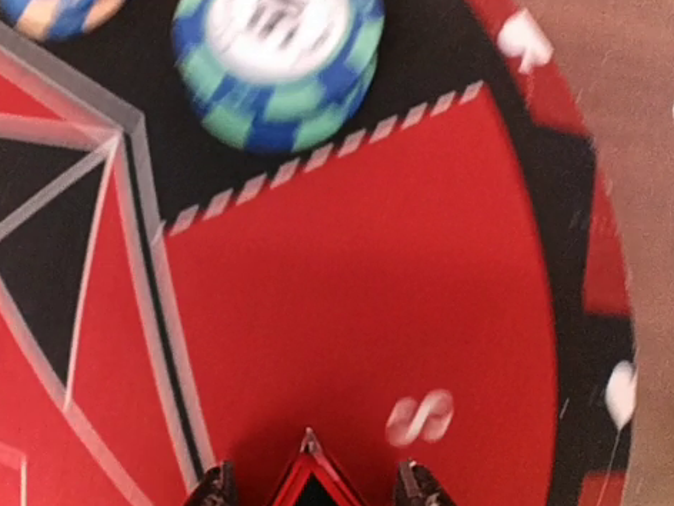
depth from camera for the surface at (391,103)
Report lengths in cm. That's 10.1 cm.
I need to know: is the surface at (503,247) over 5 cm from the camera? Yes.
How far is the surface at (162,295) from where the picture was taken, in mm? 95 mm.
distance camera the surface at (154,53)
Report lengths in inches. 3.8 in.
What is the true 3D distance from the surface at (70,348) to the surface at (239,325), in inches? About 1.5 in, straight-line.
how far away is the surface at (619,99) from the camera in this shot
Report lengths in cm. Somewhere near 11.0 cm.
